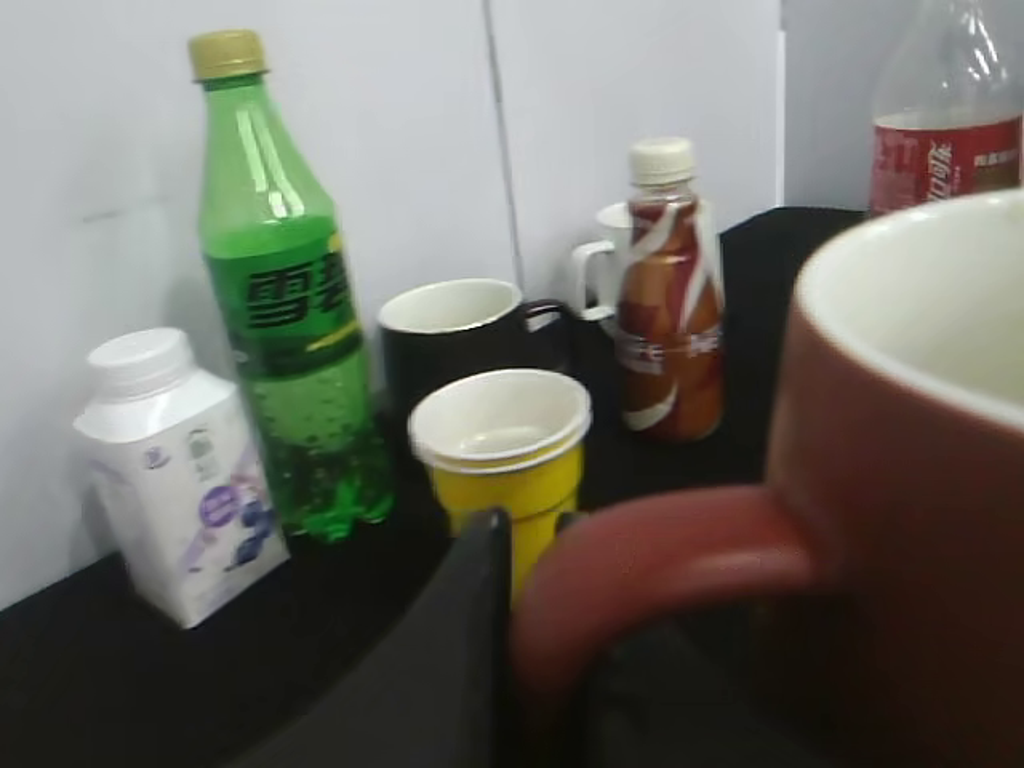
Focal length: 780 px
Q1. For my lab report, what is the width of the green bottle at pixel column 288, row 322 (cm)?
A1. 5.7 cm or so.

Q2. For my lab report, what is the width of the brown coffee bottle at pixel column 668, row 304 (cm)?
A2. 5.7 cm or so.

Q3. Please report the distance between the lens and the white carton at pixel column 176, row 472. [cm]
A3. 32.5 cm.

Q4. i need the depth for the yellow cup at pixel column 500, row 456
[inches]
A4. It's 11.5 in away.

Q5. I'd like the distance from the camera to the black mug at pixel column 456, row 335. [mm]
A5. Its depth is about 402 mm.

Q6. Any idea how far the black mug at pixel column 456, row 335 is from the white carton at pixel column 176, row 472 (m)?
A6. It's about 0.146 m.

